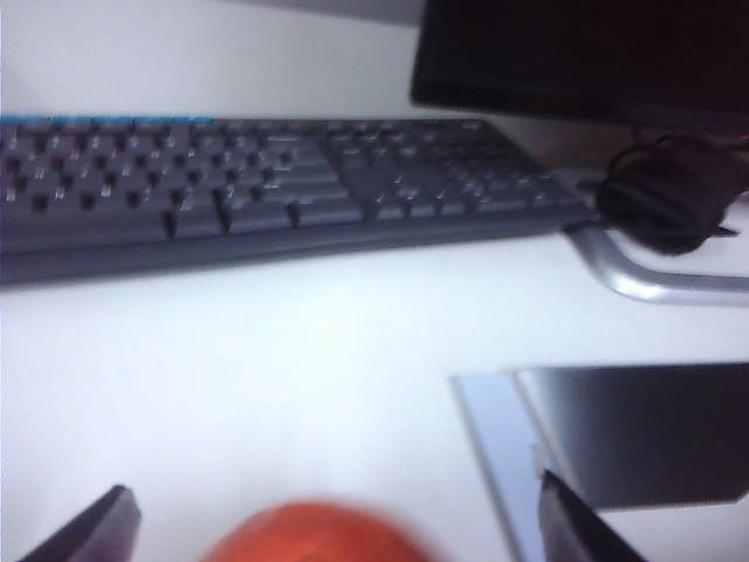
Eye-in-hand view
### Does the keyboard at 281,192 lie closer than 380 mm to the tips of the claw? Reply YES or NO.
YES.

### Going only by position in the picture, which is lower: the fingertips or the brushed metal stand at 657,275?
The fingertips.

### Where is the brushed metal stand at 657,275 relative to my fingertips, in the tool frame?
170 mm to the right; 71 mm down; 217 mm forward.

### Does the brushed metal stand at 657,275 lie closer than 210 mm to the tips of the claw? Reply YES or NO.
NO.

